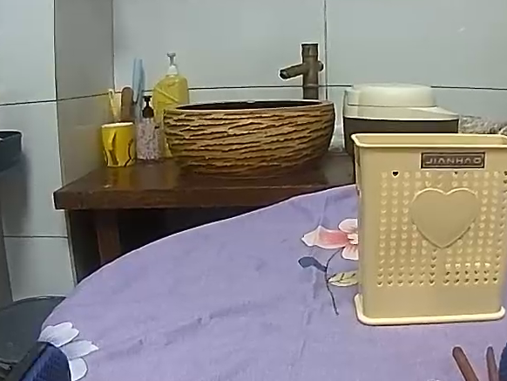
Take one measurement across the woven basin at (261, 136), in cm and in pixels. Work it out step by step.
True size ≈ 14.4 cm
Opposite edges: (247, 101), (249, 174)
Size in pixels = √((249 − 247)² + (174 − 101)²) = 73 px
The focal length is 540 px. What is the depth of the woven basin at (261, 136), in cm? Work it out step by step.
Distance from the camera = focal length × true size / size in pixels = 540 × 14.4 / 73 = 106.5 cm
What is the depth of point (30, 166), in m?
1.060
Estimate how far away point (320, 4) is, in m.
1.390
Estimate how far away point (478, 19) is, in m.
1.401
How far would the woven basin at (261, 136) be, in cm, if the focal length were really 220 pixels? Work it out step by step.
Distance from the camera = focal length × true size / size in pixels = 220 × 14.4 / 73 = 43.4 cm
